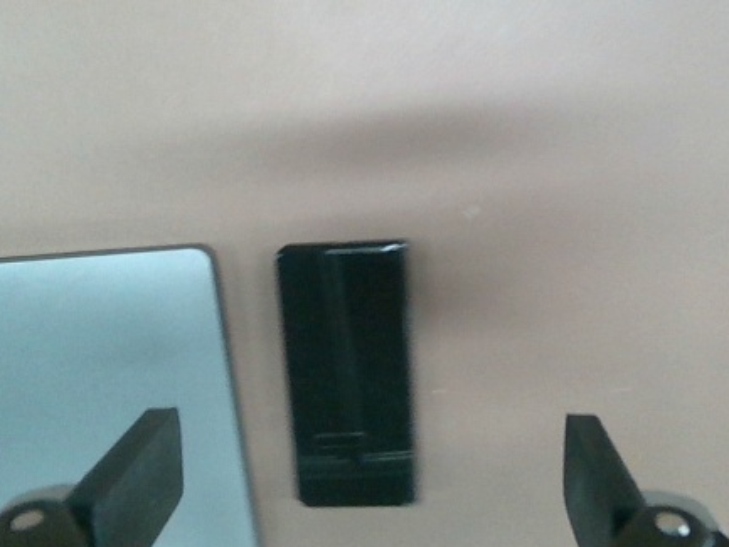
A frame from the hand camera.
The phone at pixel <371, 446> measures 6.8 centimetres across.
